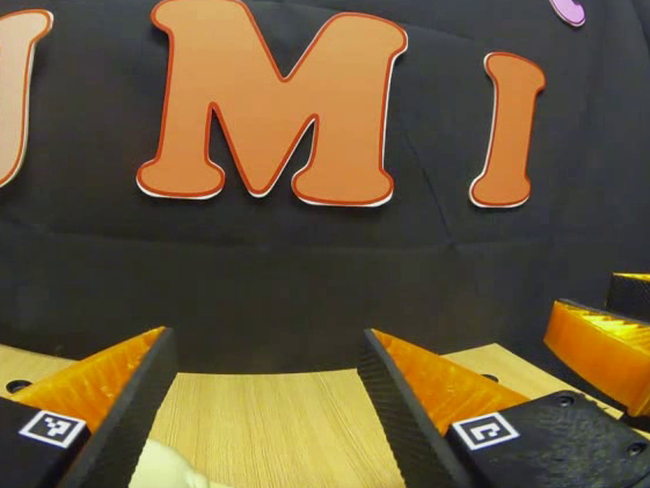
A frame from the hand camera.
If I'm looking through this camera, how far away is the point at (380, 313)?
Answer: About 62.7 centimeters.
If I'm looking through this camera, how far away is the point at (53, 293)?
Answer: About 47.9 centimeters.
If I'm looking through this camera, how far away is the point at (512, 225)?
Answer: About 64.1 centimeters.
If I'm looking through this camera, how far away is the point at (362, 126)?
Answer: About 50.4 centimeters.
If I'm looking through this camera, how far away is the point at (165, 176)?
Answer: About 45.2 centimeters.
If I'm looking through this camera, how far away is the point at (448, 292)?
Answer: About 63.7 centimeters.
